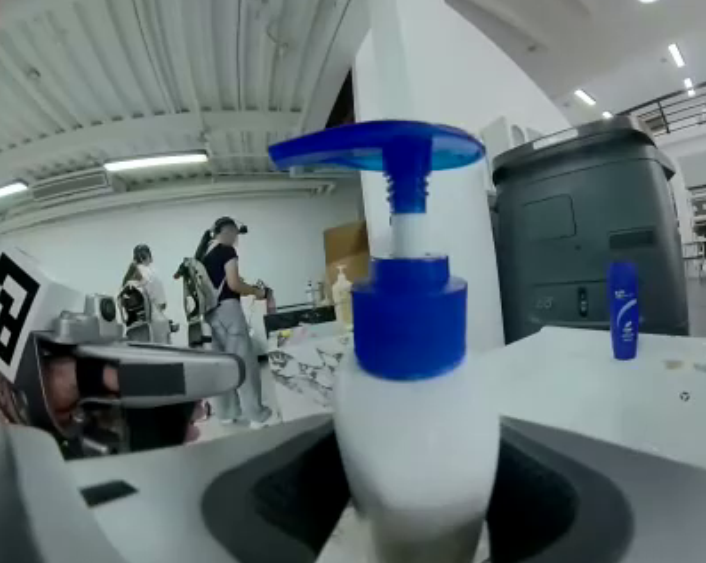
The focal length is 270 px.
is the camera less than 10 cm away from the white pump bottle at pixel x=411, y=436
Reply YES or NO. YES.
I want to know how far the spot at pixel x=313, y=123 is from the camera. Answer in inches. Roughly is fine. 104 in.
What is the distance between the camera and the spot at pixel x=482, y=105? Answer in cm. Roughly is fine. 188 cm.
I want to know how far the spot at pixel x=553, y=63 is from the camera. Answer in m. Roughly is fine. 3.48 m.
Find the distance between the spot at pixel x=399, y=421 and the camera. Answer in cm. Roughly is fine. 7 cm.
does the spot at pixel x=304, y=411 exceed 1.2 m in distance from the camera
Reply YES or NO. NO.
